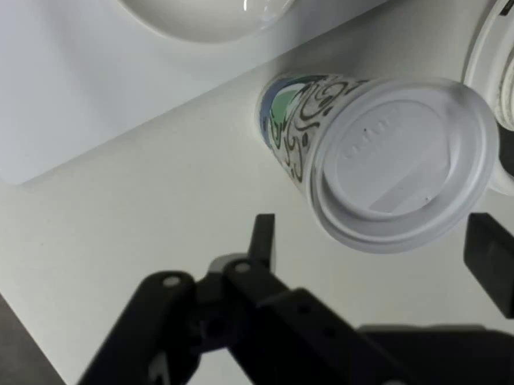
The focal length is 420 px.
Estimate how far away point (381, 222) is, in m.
0.204
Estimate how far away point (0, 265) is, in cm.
25.9
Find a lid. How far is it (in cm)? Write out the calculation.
Pixel: (406, 153)
Edge pixels: (313, 166), (494, 166)
Size in pixels = 494 - 313 = 181 px
Actual size ≈ 8.7 cm
Distance = focal length × actual size / size in pixels = 420 × 8.7 / 181 = 20.2 cm
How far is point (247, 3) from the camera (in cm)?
24.2
